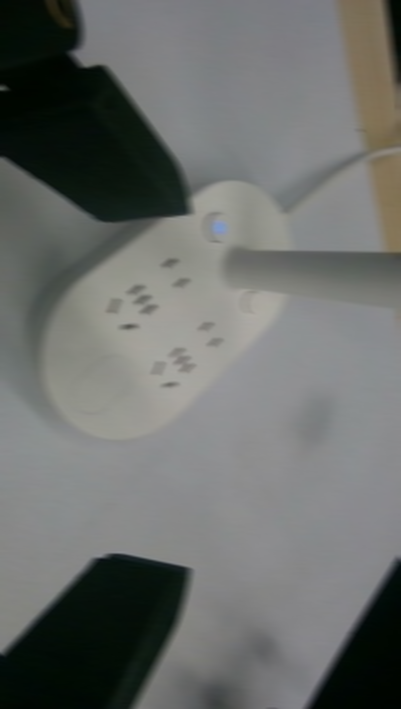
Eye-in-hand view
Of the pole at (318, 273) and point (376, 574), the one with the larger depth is point (376, 574).
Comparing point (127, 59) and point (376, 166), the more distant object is point (376, 166).
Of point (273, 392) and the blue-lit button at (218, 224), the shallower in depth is the blue-lit button at (218, 224).
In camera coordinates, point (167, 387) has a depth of 21.1cm.
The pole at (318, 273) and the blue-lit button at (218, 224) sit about 6.9cm from each other.
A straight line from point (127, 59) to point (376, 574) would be 65.4cm long.
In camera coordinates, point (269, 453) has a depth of 32.7cm.
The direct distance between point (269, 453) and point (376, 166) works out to 29.0cm.
